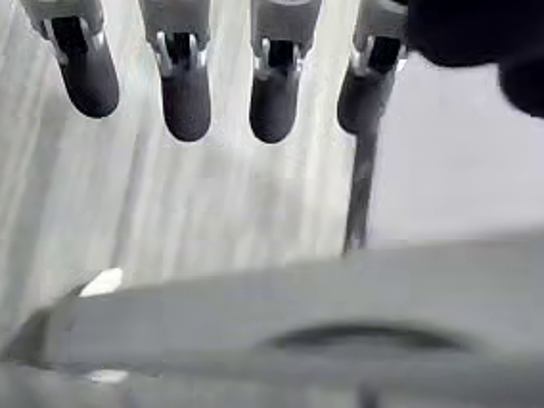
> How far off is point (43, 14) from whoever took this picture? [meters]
The camera is 0.138 m from point (43, 14).
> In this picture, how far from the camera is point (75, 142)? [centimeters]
Looks like 63.7 cm.
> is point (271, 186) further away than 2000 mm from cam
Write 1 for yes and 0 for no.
0
